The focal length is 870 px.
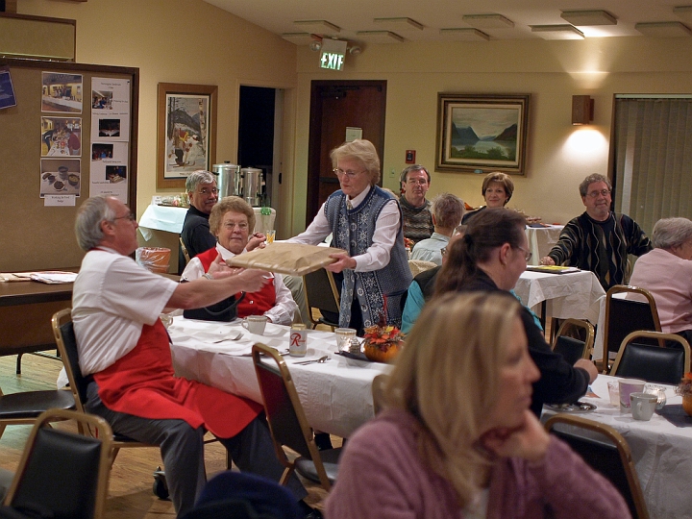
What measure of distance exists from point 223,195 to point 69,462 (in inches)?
287

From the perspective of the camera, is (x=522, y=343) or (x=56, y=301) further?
(x=56, y=301)

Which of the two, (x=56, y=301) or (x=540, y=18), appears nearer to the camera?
(x=56, y=301)

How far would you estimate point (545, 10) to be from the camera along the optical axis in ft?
26.4

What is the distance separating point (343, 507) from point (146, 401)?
178 centimetres

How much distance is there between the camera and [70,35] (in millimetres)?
5750

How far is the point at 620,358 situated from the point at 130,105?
3.20 meters

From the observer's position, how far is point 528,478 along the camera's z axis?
1555mm

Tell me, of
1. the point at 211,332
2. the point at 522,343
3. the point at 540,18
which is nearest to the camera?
the point at 522,343

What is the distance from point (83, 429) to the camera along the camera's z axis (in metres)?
3.33

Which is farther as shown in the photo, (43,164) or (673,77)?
(673,77)

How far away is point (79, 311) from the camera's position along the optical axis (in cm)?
304

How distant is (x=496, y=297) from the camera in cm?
143

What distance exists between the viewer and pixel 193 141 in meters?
9.88

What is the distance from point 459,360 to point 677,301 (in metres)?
3.50

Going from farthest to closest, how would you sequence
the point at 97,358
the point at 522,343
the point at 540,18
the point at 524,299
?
1. the point at 540,18
2. the point at 524,299
3. the point at 97,358
4. the point at 522,343

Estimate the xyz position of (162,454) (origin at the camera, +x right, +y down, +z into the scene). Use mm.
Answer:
(-631, 671, 2992)

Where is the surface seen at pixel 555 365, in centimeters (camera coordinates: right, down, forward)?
(59, 30, 244)

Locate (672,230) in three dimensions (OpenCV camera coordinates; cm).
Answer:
(169, -15, 450)

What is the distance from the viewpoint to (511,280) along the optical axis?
2.56m

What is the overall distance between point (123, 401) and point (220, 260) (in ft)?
3.33

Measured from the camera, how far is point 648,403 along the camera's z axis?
8.61 feet

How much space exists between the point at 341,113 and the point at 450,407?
32.3ft
